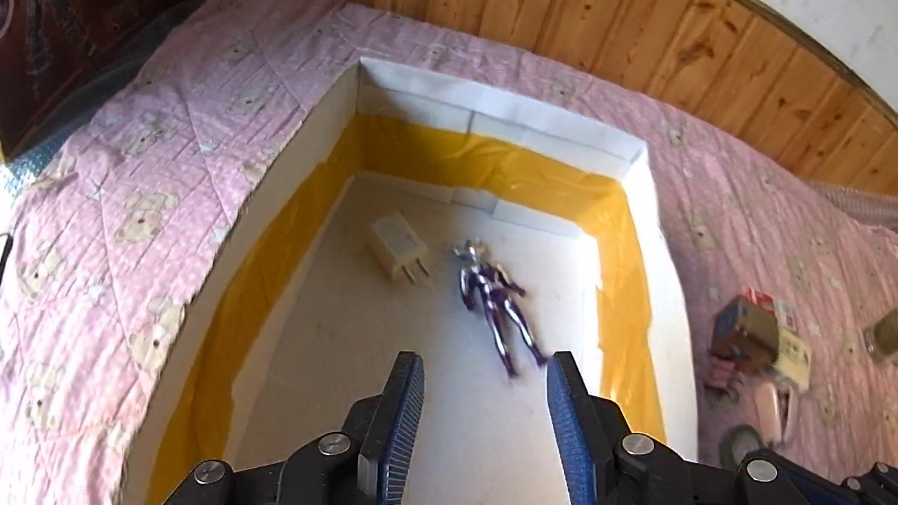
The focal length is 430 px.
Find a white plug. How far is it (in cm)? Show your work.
Location: (397, 246)
Edges: (380, 262), (418, 237)
Span in pixels = sqrt((418 - 380)^2 + (262 - 237)^2) = 45 px
Physical span: about 3.4 cm
Depth = focal length * physical span / span in pixels = 430 * 3.4 / 45 = 32.5 cm
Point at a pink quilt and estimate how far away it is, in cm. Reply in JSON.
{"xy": [121, 230], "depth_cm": 27.5}
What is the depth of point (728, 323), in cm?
33.0
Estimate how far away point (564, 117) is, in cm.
28.6
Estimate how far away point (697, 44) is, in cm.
51.3
